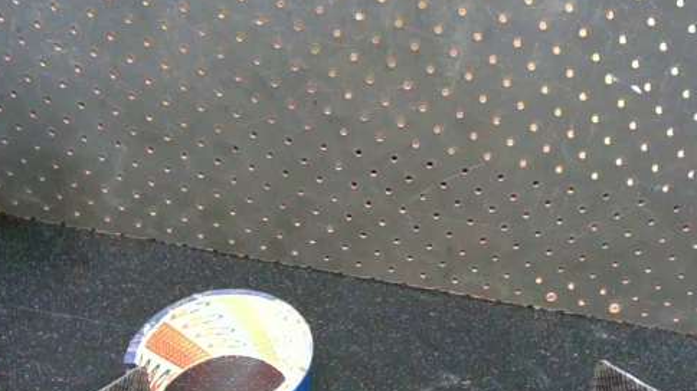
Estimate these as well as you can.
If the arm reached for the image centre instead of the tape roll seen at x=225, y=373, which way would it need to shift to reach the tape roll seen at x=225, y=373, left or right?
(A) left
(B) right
(A) left
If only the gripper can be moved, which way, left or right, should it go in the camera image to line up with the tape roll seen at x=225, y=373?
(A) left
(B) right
(A) left
